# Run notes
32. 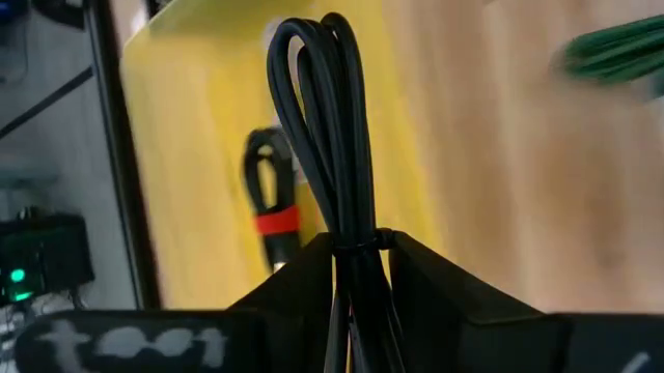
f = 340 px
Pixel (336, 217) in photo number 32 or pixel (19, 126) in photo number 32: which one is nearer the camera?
pixel (336, 217) in photo number 32
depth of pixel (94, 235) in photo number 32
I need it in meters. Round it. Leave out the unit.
2.21
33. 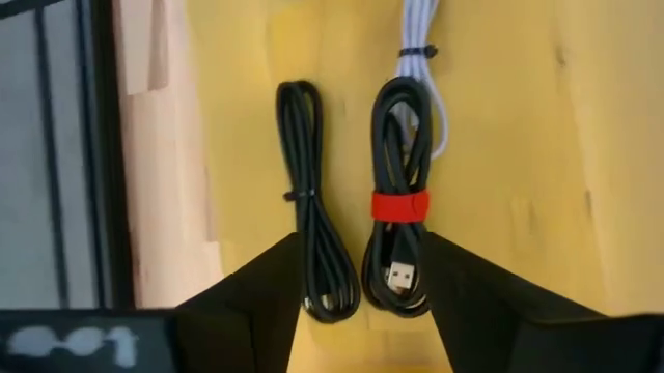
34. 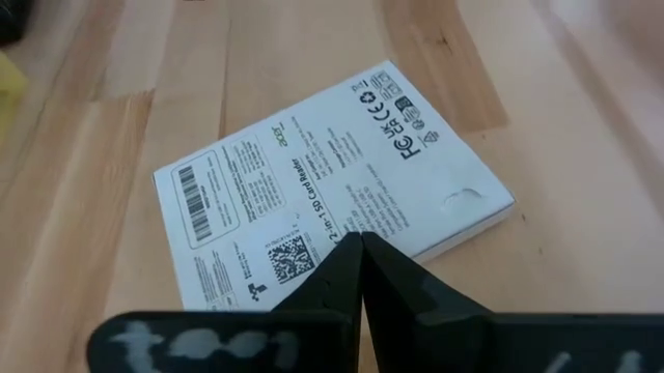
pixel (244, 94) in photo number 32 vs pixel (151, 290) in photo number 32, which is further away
pixel (151, 290) in photo number 32
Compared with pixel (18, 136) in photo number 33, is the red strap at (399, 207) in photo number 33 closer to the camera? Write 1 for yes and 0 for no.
1
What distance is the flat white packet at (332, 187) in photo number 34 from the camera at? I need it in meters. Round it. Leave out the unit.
0.12
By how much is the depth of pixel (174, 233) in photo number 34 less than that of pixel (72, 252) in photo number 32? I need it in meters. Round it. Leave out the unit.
2.04
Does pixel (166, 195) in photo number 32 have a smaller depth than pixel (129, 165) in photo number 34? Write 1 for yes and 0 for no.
0
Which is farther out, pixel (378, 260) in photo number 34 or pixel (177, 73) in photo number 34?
pixel (177, 73) in photo number 34
